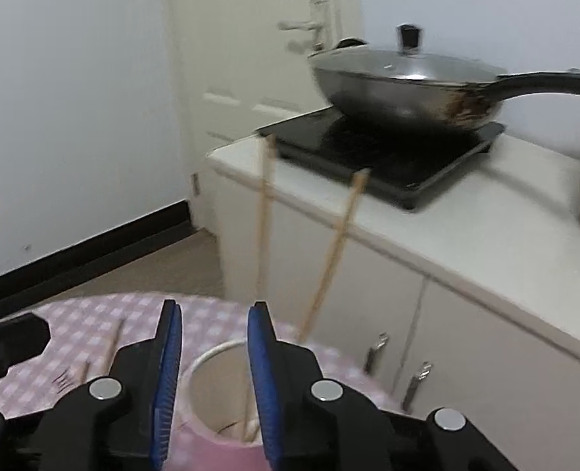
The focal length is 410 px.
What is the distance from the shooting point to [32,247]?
4.814ft

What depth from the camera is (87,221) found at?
5.267 ft

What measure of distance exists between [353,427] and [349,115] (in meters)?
0.554

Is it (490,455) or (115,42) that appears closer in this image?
(490,455)

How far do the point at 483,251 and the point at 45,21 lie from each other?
5.089 feet

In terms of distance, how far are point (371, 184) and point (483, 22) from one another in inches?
19.11

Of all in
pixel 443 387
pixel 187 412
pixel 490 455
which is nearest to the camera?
pixel 490 455

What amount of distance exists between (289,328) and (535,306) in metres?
0.249

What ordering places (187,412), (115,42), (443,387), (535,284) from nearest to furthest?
(187,412) → (535,284) → (443,387) → (115,42)

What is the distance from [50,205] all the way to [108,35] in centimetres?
74.1

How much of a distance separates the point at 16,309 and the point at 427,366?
1.600m

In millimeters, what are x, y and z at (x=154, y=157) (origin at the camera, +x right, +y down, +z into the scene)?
(-593, -348, 1709)

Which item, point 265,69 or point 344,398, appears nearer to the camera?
point 344,398

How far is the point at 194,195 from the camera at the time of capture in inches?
72.68

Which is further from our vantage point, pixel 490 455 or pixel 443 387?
pixel 443 387

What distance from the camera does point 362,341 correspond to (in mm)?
523

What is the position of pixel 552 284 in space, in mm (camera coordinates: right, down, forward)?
(272, 52, 351)

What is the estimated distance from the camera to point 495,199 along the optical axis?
498mm

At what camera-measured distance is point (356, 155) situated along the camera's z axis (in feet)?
1.696

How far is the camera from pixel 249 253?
0.655 metres

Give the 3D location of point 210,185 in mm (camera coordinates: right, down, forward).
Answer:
(-343, -216, 1725)

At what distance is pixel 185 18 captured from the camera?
4.443ft

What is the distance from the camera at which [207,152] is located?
162.5cm
